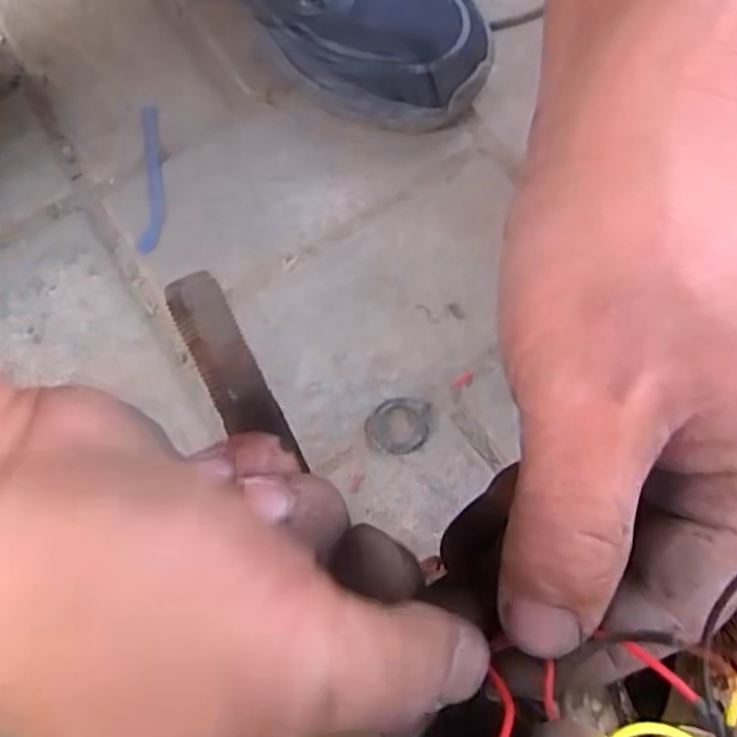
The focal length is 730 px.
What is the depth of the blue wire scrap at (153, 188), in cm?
39.9
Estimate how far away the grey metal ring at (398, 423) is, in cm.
33.9
